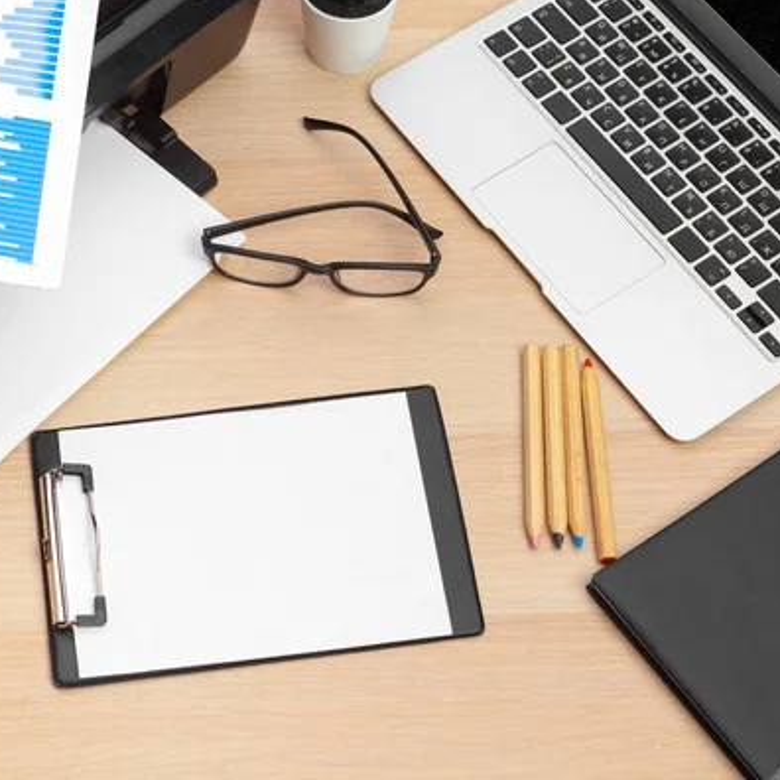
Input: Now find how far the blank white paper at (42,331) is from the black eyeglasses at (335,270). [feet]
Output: About 0.6ft
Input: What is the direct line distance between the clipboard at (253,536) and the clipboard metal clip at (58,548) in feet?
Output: About 0.4ft
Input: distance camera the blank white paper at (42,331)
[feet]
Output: About 4.6ft
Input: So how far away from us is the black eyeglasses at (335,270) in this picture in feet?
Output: About 4.7ft
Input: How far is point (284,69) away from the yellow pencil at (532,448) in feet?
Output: About 1.0ft
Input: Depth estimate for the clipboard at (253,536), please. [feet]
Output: About 4.5ft
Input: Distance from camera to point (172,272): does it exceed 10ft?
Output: No
